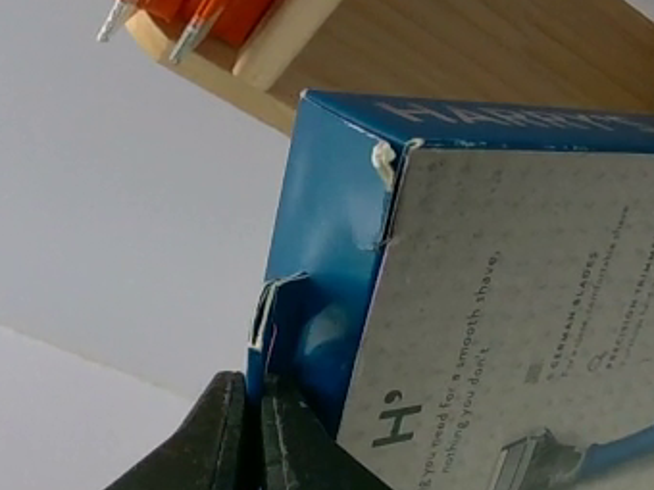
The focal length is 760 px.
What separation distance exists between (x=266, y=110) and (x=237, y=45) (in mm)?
25

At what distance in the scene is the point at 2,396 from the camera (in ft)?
2.792

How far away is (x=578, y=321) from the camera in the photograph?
5.79 inches

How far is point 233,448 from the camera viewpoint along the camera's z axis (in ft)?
0.342

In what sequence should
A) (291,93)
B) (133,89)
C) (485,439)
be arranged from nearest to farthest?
(485,439), (291,93), (133,89)

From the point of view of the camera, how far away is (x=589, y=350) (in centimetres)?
15.3

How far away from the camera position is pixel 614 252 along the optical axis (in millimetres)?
143

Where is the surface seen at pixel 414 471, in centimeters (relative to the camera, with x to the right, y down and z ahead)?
(1.7, 4.3, 14.5)

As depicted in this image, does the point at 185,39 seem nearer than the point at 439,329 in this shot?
No

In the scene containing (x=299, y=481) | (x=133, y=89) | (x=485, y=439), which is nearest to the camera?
(x=299, y=481)

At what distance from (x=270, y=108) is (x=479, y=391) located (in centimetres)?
16.0

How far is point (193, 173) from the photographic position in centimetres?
63.4

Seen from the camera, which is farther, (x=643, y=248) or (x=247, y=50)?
(x=247, y=50)

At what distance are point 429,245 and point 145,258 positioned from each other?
2.137 feet

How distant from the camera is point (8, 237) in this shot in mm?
743

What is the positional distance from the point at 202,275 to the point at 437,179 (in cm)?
65.4

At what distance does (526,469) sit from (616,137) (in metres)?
0.071

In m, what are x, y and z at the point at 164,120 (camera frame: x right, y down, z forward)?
(-0.128, -0.098, 0.589)

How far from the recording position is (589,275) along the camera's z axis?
0.142 meters

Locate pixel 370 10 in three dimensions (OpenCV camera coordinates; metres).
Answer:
(0.017, -0.096, 0.320)

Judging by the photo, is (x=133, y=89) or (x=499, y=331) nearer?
(x=499, y=331)

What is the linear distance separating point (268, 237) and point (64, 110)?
0.686 ft

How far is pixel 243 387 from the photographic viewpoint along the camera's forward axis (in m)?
0.134
